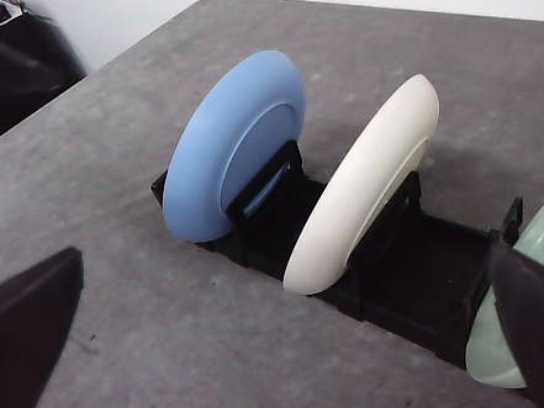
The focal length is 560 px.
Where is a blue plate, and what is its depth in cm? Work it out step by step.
Location: (249, 114)
Endpoints: (169, 229), (292, 62)
Size in the image = sqrt((292 - 169)^2 + (229 - 62)^2) = 207 px
Real size ≈ 18.6 cm
Depth = focal length * real size / size in the image = 560 * 18.6 / 207 = 50.3 cm
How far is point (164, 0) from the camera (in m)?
1.282
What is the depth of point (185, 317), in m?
0.520
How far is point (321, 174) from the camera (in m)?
0.628
